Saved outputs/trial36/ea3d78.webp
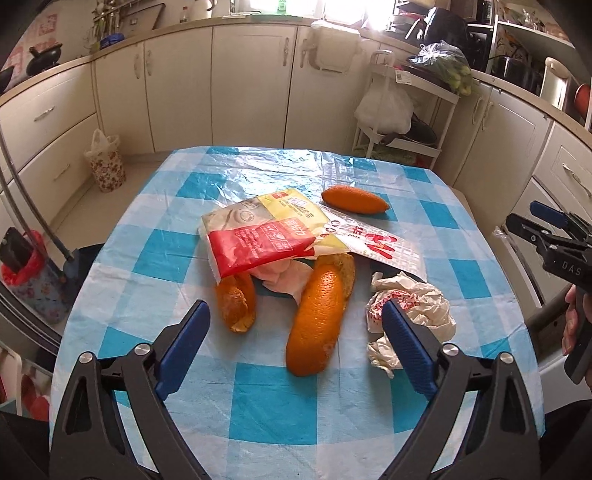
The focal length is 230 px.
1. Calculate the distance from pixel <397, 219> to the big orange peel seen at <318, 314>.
approx. 18.3 cm
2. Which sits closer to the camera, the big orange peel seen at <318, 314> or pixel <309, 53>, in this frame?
the big orange peel seen at <318, 314>
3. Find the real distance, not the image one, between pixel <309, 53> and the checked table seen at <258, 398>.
approx. 106.3 cm
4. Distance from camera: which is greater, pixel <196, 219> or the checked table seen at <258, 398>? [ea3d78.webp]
pixel <196, 219>
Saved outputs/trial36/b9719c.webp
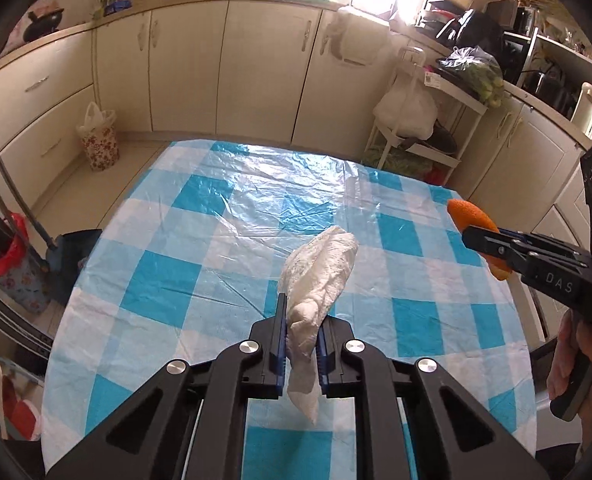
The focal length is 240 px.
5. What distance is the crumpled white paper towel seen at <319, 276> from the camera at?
approx. 10.4 cm
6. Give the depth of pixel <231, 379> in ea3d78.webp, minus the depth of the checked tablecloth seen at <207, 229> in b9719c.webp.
-7.9 cm
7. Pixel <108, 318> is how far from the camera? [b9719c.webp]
approx. 13.0 cm
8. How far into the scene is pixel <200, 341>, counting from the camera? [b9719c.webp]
approx. 14.3 cm
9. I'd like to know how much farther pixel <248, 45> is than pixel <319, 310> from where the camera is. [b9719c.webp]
approx. 60.9 cm
